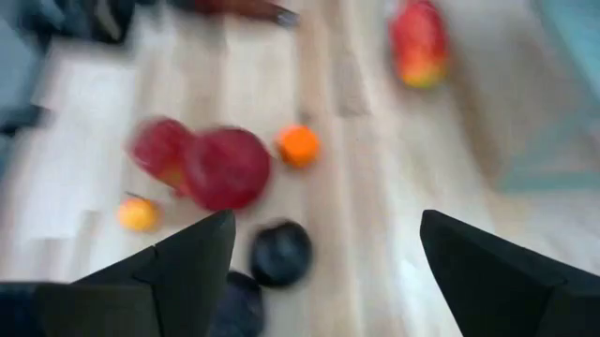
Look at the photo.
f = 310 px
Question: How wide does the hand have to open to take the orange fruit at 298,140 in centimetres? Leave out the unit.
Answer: 4.0

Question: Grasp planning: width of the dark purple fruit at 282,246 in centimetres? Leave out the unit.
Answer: 5.1

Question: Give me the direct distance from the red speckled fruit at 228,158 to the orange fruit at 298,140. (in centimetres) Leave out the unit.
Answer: 7.9

